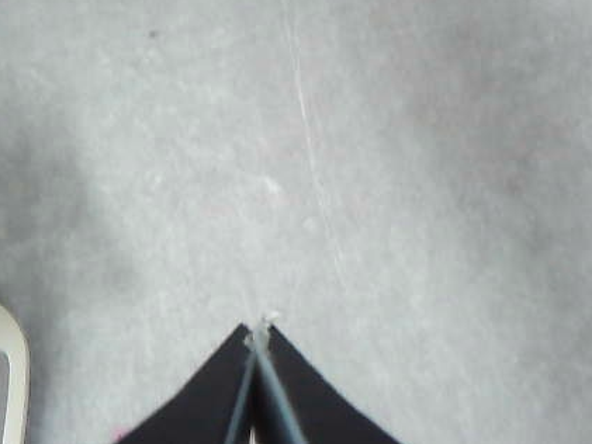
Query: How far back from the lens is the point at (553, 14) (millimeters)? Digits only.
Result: 423
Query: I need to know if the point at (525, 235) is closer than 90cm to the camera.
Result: yes
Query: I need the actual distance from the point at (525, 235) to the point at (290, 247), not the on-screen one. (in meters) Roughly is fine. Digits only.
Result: 0.14
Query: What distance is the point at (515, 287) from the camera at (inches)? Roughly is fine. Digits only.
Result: 15
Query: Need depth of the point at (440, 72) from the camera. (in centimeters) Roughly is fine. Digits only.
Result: 42
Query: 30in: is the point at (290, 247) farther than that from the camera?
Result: no
